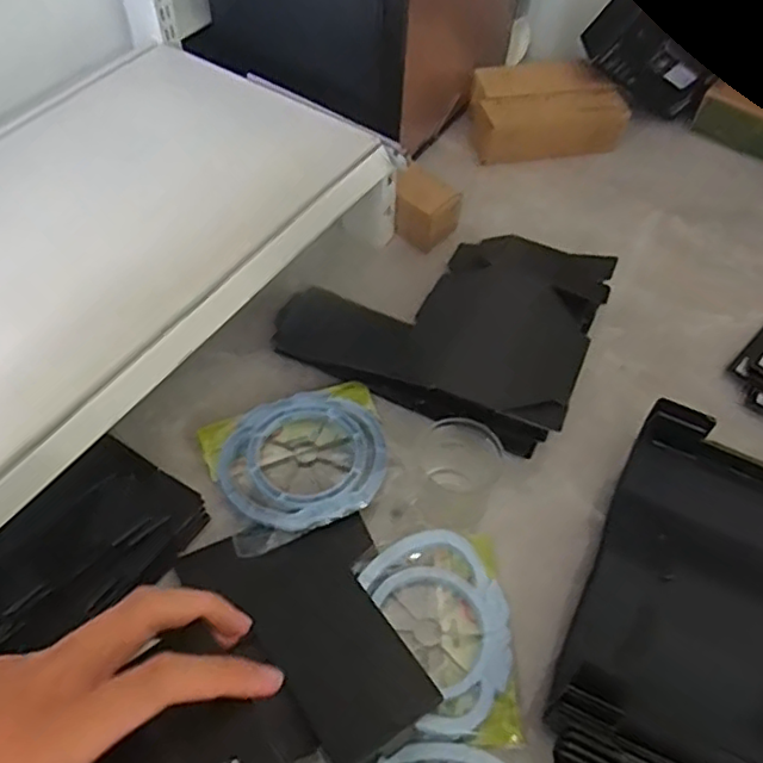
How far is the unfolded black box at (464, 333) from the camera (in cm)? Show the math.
Opposite edges: (277, 311), (567, 414)
Real span ~ 34.8 cm
Apparent span = sqrt((567 - 277)**2 + (414 - 311)**2) = 308 px
Focal length ~ 730 px
Depth = focal length * real span / apparent span = 730 * 34.8 / 308 = 82.5 cm
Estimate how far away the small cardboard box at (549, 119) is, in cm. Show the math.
Opposite edges: (470, 127), (629, 109)
Real span ~ 23.3 cm
Apparent span = sqrt((629 - 470)**2 + (127 - 109)**2) = 160 px
Depth = focal length * real span / apparent span = 730 * 23.3 / 160 = 106.3 cm
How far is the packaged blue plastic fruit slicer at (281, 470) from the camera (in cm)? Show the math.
Opposite edges: (209, 475), (377, 415)
Real span ~ 17.8 cm
Apparent span = sqrt((377 - 209)**2 + (475 - 415)**2) = 178 px
Depth = focal length * real span / apparent span = 730 * 17.8 / 178 = 73.0 cm
